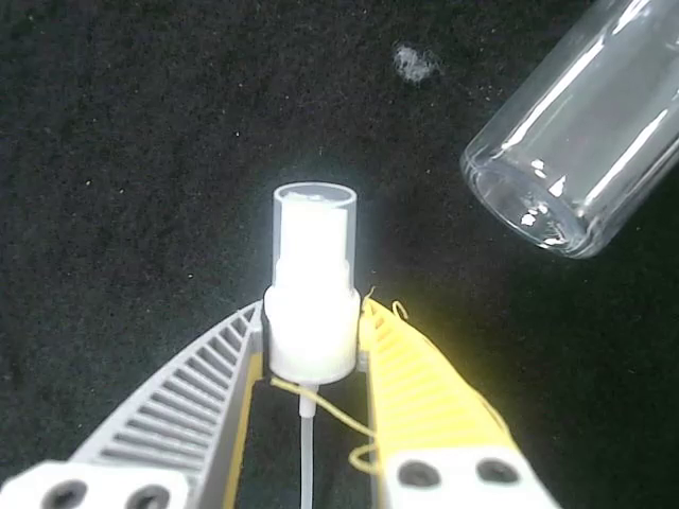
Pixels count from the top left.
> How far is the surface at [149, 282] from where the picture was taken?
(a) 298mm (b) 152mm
(b)
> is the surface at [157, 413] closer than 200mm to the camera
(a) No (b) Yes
(b)
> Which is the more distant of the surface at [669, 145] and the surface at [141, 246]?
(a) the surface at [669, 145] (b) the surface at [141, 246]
(b)
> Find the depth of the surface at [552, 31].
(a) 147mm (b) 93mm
(a)
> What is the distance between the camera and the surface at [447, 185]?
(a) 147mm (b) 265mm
(a)
